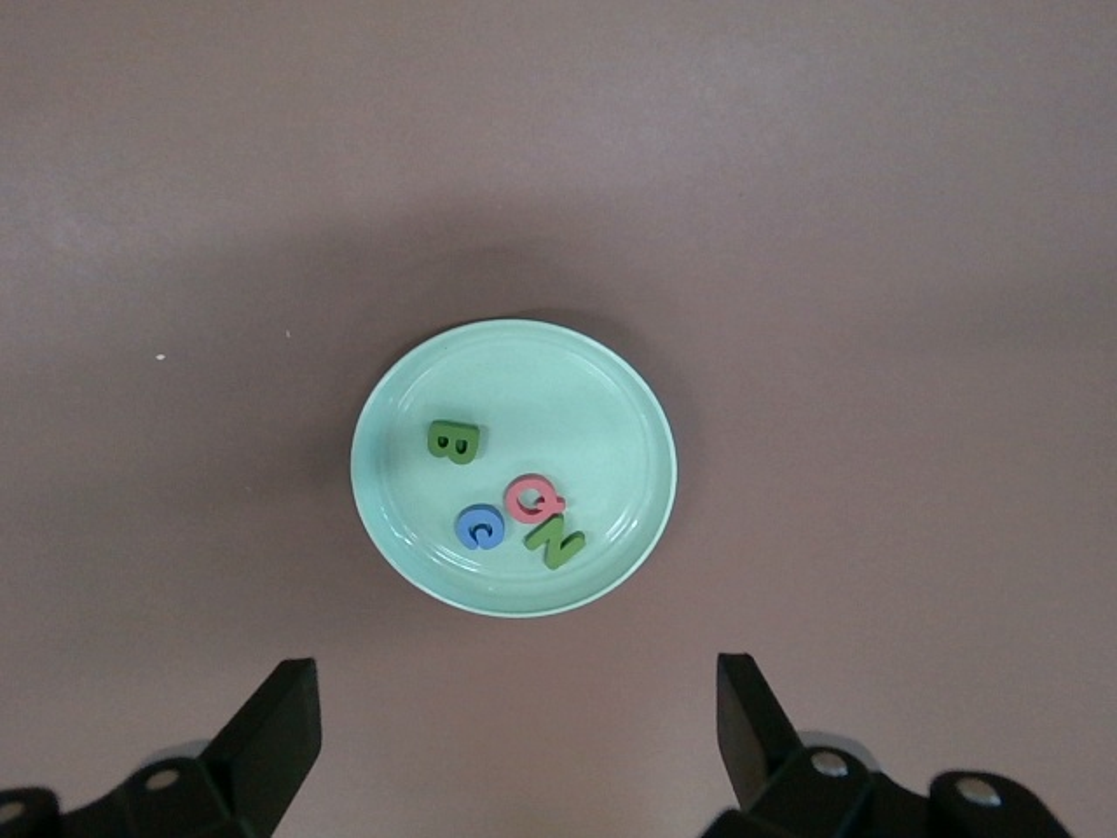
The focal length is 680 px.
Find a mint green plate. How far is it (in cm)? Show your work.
Position in the image: (561, 409)
Endpoints: (351, 467), (676, 467)
Apparent size = 676 − 351 = 325 px
Physical size ≈ 19.8 cm
Distance from the camera = focal length × physical size ÷ apparent size = 680 × 19.8 ÷ 325 = 41.4 cm
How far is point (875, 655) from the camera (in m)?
0.49
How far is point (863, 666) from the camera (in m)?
0.49
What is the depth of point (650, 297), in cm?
40.1
